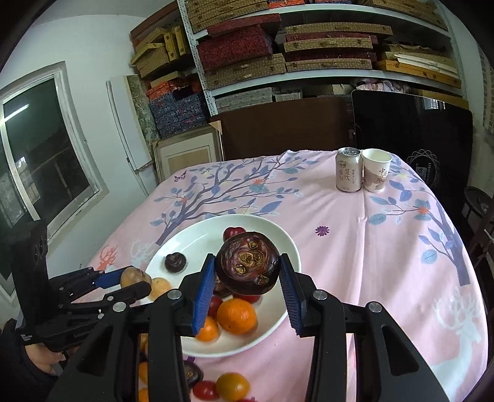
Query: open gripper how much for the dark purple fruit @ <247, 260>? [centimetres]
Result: Approximately 3.9 cm.
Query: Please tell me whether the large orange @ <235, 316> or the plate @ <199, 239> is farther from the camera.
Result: The plate.
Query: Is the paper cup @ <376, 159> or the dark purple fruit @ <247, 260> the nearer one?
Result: The dark purple fruit.
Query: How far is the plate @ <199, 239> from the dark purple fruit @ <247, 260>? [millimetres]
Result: Approximately 264 mm.
